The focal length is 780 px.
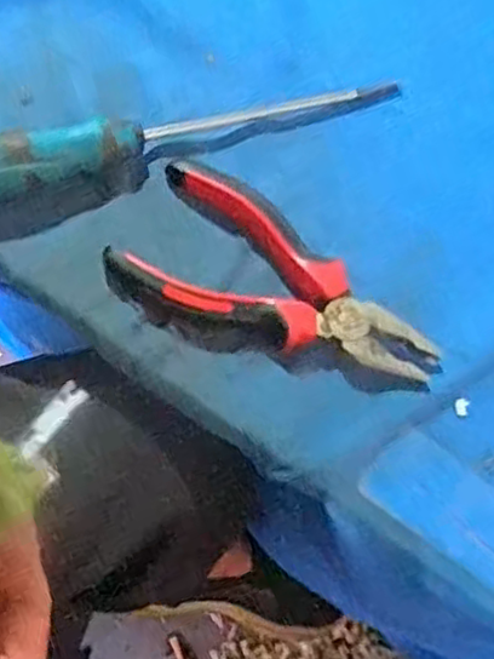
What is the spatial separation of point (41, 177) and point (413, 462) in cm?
22.2

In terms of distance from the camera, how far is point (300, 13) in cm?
45.5

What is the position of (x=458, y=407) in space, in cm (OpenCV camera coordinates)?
(9.8, 3.9, 39.5)

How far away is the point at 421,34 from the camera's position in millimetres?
467

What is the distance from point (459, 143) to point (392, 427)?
0.16 meters

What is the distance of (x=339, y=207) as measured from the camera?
424 millimetres

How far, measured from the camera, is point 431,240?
42.6cm

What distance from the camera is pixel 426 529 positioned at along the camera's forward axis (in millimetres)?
370

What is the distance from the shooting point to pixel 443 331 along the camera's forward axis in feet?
1.33

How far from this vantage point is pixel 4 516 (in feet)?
0.87

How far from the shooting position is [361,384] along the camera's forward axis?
38.6 cm

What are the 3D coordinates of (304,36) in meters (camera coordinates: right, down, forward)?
(0.028, -0.156, 0.449)

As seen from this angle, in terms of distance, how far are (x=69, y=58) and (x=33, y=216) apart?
0.312 feet

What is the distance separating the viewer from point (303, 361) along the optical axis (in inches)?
15.21

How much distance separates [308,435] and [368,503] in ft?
0.14

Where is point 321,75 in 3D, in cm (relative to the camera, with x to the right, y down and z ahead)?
(3.6, -13.4, 44.3)
